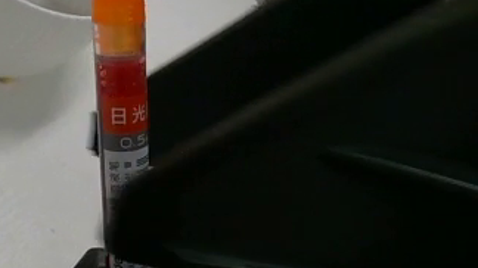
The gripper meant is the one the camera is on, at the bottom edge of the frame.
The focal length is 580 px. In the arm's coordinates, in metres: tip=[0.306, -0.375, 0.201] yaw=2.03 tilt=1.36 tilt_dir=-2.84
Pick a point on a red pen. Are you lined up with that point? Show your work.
Red pen: pixel (121, 120)
Where the gripper would land if lowered vertically: (132, 263)
Error right in the image ≈ -0.032 m
Error up in the image ≈ 0.010 m
Image right, in the arm's axes = (cos(yaw), sin(yaw)) = (cos(2.03), sin(2.03)) = (-0.443, 0.896)
Image up, in the arm's axes = (-sin(yaw), cos(yaw)) = (-0.896, -0.443)
Move = error right × image right + error up × image up = -0.032 × (-0.443, 0.896) + 0.010 × (-0.896, -0.443) = (0.005, -0.033) m
Goal = tip + move = (0.306, -0.375) + (0.005, -0.033) = (0.311, -0.408) m
Distance to move = √(0.005² + (-0.033)²) = 0.033 m
Lined up (within 0.02 m)? 0.033 ≥ 0.02, so no
